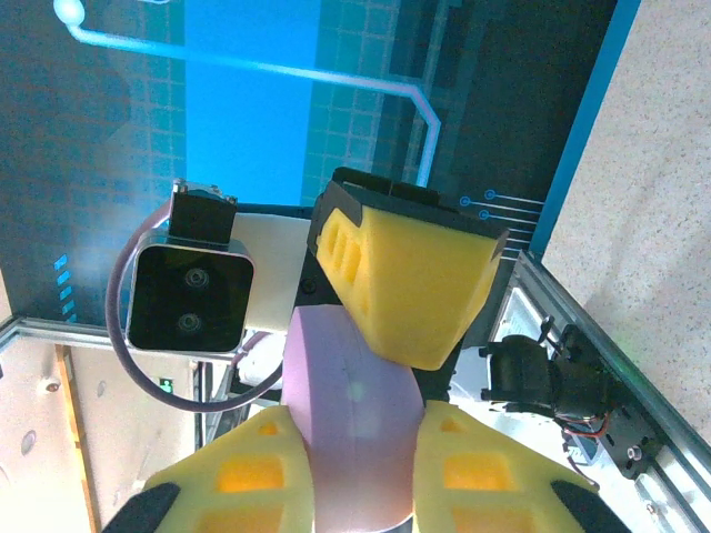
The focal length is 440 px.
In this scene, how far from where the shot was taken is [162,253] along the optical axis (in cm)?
14.9

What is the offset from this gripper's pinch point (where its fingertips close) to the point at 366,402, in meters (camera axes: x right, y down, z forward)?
(0.000, -0.010, -0.010)

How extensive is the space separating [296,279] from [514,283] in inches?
26.90

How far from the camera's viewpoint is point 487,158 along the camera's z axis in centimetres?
71.2

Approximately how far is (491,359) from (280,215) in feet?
1.227

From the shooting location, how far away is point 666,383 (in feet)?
1.396

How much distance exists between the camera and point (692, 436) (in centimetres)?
39.2

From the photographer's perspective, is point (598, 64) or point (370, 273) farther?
point (598, 64)

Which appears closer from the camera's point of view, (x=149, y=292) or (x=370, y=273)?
(x=370, y=273)

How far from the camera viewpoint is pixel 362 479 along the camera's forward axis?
78 mm

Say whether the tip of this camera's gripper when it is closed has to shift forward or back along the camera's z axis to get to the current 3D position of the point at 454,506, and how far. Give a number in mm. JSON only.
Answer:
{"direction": "back", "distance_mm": 36}

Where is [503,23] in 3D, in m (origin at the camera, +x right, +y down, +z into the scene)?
(0.213, -0.359, 0.625)

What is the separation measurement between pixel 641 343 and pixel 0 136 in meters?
0.949

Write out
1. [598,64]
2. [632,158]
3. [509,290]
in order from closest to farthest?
1. [632,158]
2. [598,64]
3. [509,290]

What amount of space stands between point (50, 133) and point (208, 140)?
0.823 ft

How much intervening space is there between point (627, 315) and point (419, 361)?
498mm

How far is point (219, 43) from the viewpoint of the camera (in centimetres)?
63.2

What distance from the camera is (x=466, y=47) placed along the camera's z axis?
25.12 inches

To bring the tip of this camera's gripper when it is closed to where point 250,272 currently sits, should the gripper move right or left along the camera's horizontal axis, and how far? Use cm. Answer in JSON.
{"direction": "left", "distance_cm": 4.1}

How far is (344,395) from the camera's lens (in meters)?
0.082

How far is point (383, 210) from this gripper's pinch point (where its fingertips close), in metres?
0.048

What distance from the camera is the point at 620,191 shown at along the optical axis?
1.752 feet

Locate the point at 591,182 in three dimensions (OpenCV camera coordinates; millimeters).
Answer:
(324, -122, 597)

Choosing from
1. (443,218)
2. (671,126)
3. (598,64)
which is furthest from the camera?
(598,64)

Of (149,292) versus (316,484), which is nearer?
(316,484)

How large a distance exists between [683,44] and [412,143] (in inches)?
13.99

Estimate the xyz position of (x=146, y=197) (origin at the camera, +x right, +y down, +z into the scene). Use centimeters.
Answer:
(-35.7, -12.5, 73.3)
